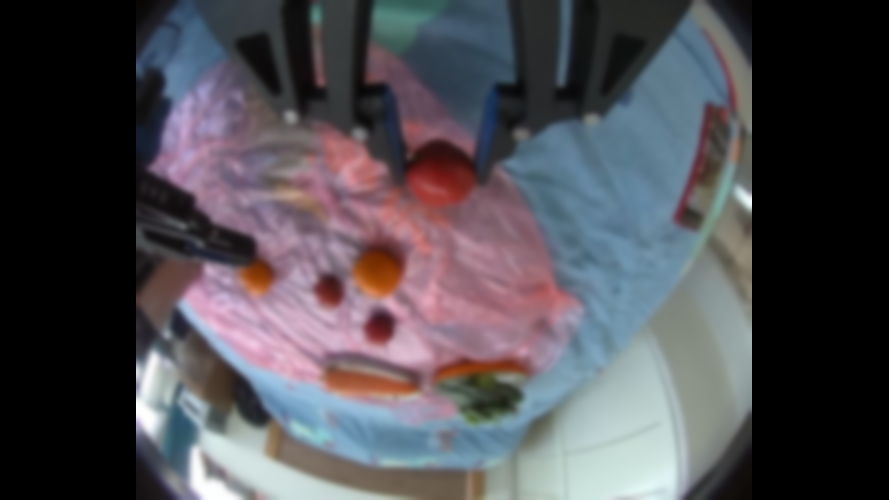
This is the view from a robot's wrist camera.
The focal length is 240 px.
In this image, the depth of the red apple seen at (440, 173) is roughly 10 cm.
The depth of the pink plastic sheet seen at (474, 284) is 20 cm.
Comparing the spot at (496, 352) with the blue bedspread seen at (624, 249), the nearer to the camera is the blue bedspread seen at (624, 249).
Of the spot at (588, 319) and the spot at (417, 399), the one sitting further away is the spot at (417, 399).
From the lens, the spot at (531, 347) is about 27 cm away.
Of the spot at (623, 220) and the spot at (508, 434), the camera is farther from the spot at (508, 434).
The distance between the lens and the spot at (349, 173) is 16 cm.
